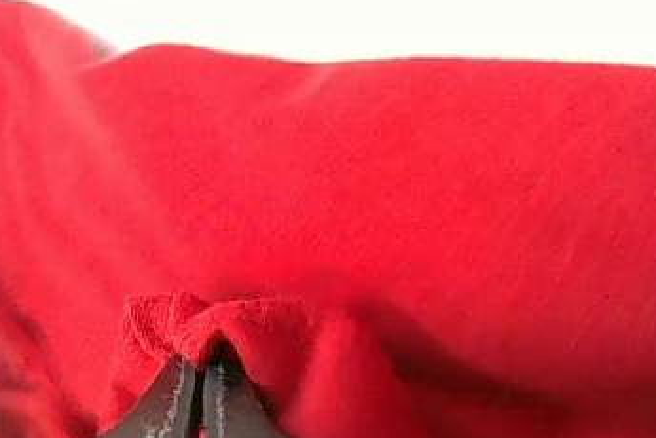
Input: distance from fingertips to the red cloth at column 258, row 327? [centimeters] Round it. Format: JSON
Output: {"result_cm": 2}
